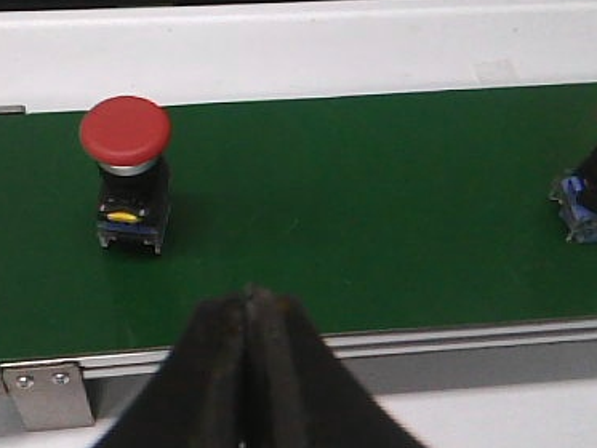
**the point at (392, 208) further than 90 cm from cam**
no

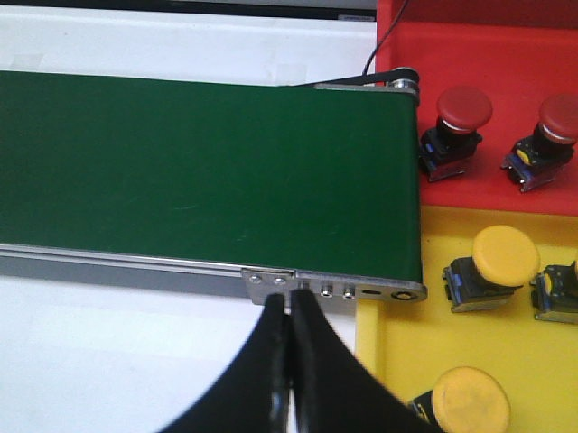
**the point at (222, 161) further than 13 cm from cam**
yes

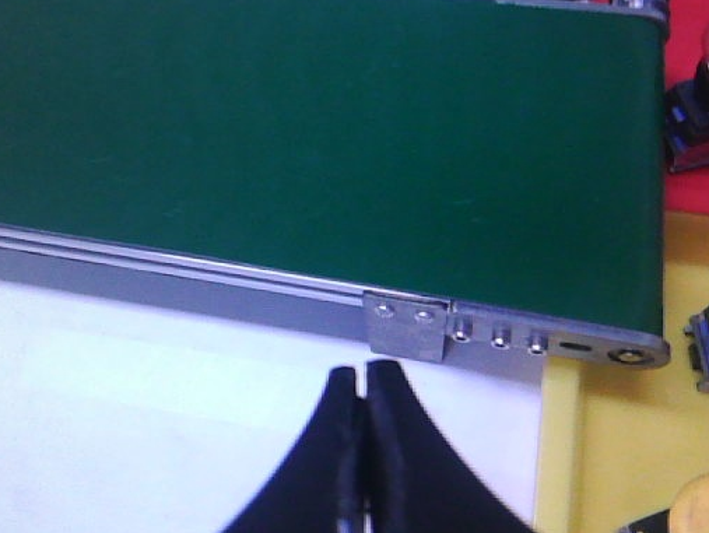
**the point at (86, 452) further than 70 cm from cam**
no

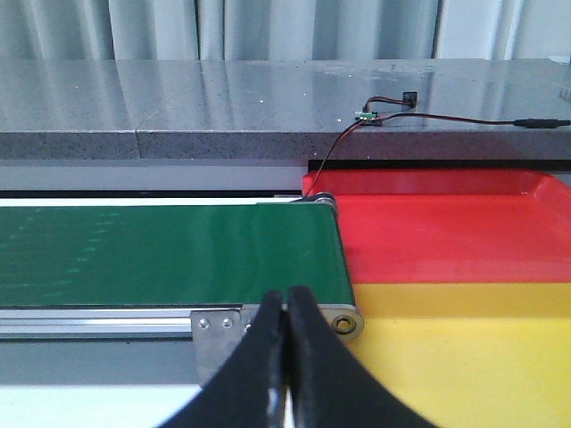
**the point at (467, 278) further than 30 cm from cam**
yes

